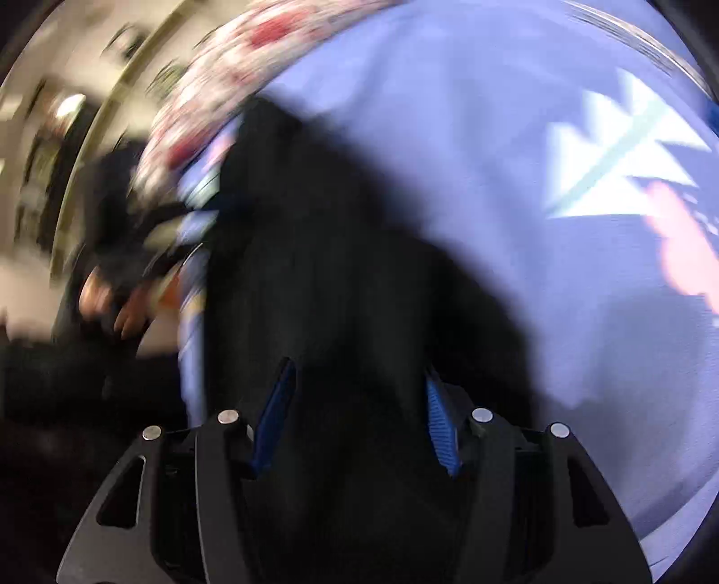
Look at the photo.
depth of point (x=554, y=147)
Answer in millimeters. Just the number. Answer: 126
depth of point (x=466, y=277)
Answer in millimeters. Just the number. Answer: 146
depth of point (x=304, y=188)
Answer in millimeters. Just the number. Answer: 190
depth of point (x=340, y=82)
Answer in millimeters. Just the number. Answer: 267
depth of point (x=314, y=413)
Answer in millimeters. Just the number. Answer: 135
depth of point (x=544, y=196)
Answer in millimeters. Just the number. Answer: 128
